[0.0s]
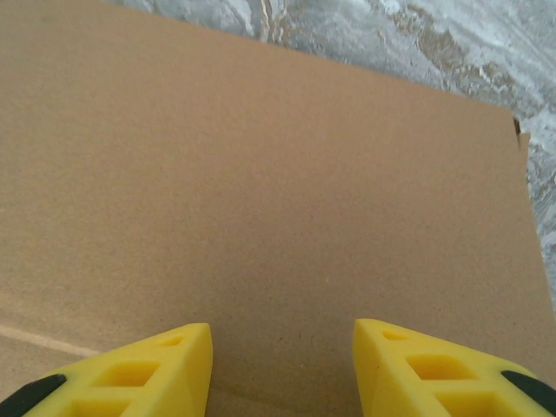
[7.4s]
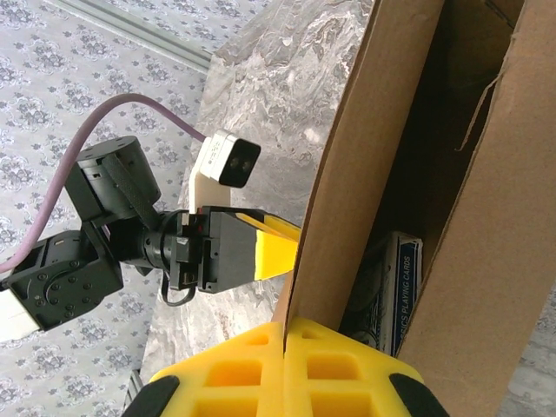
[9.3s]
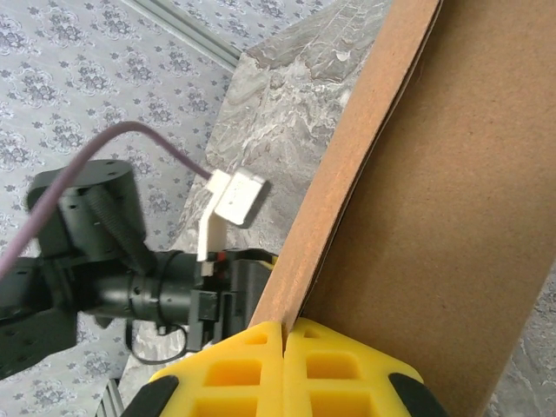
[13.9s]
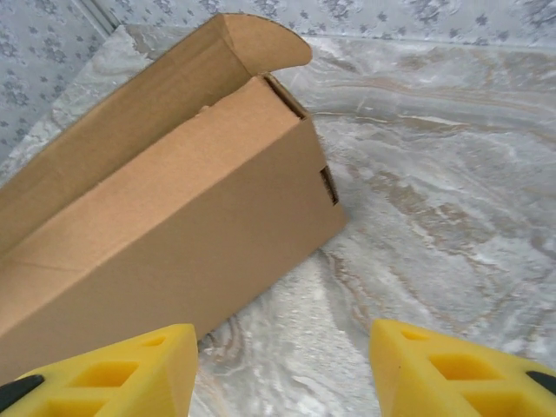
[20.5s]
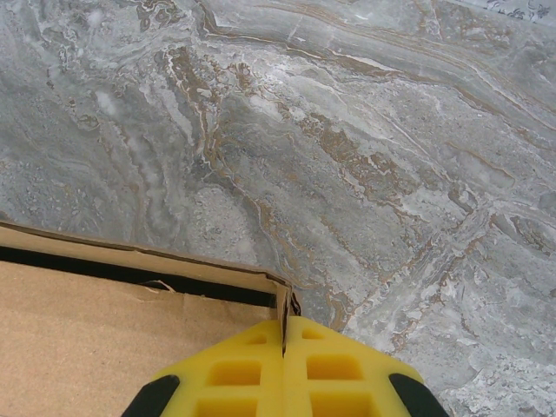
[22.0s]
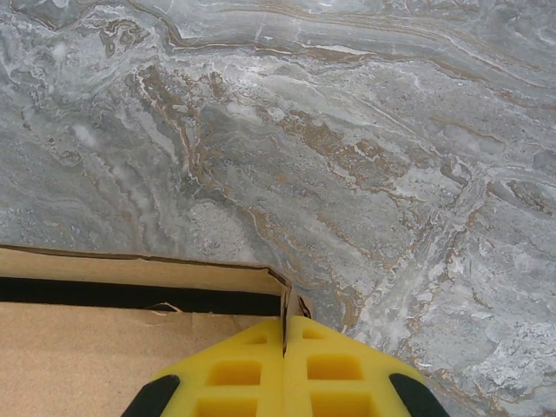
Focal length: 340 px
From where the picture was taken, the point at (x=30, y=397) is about 24 cm away.
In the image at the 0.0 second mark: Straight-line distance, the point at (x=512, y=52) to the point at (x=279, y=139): 21 cm.
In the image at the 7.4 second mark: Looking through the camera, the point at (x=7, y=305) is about 27 cm away.
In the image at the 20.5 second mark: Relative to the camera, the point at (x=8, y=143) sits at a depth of 32 cm.
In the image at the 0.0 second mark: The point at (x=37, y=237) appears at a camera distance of 11 cm.
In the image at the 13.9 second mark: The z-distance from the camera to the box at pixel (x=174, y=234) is 20 cm.
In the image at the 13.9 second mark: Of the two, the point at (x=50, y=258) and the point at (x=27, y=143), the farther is the point at (x=27, y=143).
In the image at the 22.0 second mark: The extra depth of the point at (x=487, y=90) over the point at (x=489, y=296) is 5 cm.
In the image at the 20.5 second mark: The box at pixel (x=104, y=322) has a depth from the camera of 20 cm.
